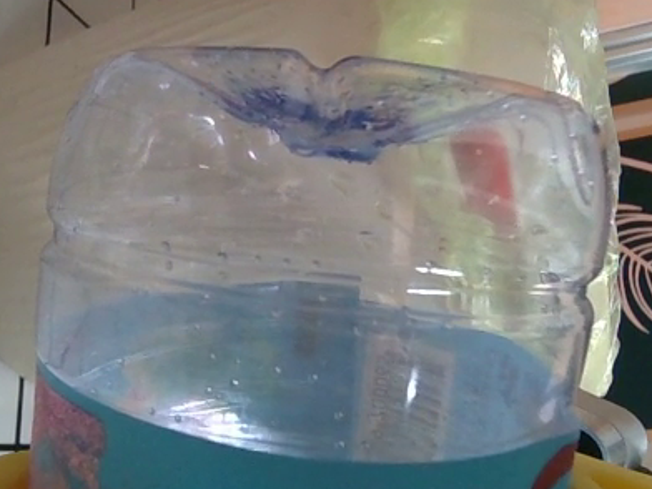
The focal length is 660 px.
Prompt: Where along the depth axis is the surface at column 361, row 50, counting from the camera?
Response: About 238 mm.

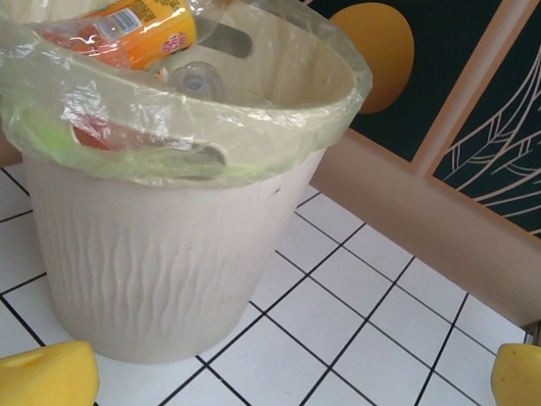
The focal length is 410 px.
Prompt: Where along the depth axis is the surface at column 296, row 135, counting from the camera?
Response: About 241 mm.

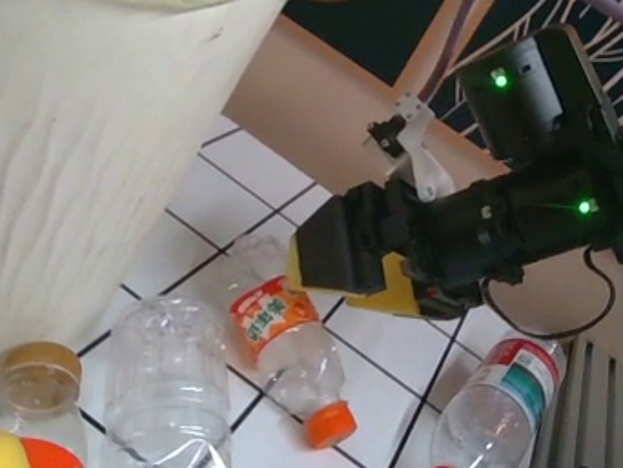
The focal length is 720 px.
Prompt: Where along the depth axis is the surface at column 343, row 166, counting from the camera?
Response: About 809 mm.

